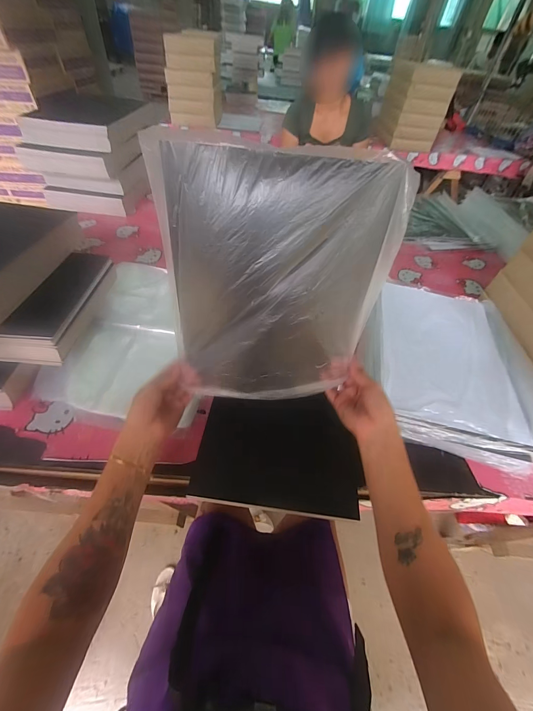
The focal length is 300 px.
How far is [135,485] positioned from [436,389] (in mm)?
523

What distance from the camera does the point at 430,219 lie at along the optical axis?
115.9 centimetres

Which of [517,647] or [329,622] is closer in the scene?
[329,622]

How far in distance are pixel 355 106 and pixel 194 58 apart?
110.0 cm

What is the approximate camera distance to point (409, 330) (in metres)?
0.652

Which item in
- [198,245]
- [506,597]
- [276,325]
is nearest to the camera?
[198,245]

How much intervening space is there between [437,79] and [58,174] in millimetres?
2099

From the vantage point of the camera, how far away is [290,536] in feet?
1.904

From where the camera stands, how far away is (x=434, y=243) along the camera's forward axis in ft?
3.394

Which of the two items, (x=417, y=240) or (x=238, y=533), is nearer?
(x=238, y=533)

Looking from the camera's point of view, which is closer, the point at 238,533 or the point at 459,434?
the point at 459,434

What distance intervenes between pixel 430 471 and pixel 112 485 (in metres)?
0.503

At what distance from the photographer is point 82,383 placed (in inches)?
21.37

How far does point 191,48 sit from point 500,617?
10.126 feet

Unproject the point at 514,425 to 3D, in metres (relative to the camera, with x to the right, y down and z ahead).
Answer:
(0.427, 0.121, 0.514)

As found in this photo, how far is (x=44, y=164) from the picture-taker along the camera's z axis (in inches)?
37.42

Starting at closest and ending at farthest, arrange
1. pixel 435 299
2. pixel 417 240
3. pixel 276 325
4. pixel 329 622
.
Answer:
pixel 276 325, pixel 329 622, pixel 435 299, pixel 417 240

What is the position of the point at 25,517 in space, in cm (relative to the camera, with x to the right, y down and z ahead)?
(-92.7, 62.5, 115.1)

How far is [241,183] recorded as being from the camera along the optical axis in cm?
30.6

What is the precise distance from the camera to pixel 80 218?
991 mm

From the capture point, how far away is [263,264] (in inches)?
13.57

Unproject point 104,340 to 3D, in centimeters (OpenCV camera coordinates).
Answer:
(-33.1, -3.0, 61.0)

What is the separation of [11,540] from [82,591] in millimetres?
1209
